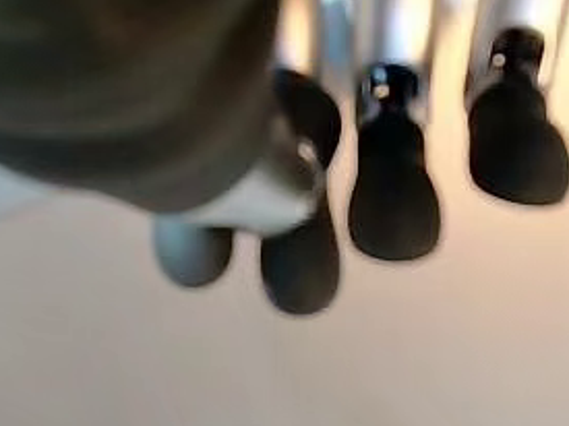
(1) Camera distance of pixel (414, 56)?
Solution: About 5.1 inches.
(2) What's the distance from my viewpoint to pixel (437, 305)?
Solution: 8.6 inches.
(3) From where this photo was taken, how far away is pixel (83, 176)?
Solution: I'd say 3.0 inches.
